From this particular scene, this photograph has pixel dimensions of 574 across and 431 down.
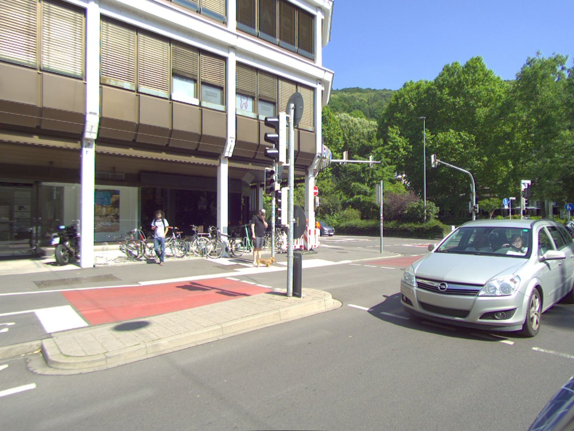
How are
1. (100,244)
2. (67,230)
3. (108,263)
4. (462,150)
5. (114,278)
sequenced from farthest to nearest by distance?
(462,150), (100,244), (67,230), (108,263), (114,278)

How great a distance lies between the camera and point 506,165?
2525 inches

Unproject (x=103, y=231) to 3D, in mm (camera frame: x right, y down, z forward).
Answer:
(-7269, 617, 14150)

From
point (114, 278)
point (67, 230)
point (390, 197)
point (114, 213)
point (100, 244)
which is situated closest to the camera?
point (114, 278)

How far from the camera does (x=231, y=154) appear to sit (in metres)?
13.6

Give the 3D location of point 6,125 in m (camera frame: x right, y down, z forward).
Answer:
(-7.41, -2.28, 9.39)

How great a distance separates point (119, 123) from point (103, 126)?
0.46 metres

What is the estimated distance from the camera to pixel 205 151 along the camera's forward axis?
42.7 feet

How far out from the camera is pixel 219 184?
44.7 feet

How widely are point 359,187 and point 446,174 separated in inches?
1390

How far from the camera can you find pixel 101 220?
1408cm

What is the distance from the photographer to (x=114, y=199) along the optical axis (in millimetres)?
14395

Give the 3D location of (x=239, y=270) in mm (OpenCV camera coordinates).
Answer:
(-1420, 1566, 10594)

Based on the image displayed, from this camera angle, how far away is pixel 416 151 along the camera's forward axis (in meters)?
74.9

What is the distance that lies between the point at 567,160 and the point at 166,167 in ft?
122

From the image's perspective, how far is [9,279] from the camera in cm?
865

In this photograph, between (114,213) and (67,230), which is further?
(114,213)

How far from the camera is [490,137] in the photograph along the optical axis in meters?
72.7

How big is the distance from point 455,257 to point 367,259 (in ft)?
28.9

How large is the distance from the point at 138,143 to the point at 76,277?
4564mm

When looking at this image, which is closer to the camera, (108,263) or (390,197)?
(108,263)

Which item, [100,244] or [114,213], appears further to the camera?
[114,213]

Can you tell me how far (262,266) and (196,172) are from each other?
6261 mm
